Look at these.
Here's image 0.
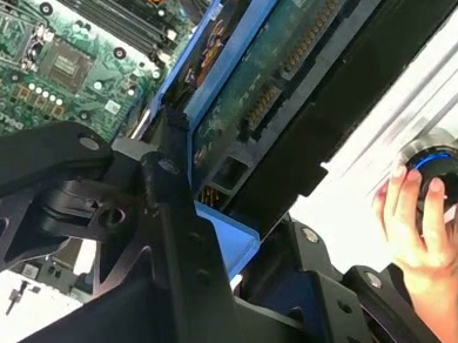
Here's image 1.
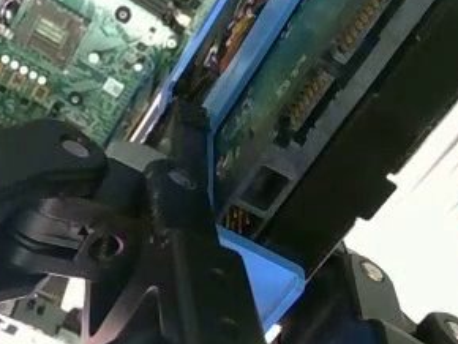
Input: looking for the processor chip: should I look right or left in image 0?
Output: left
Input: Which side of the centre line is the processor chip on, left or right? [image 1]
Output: left
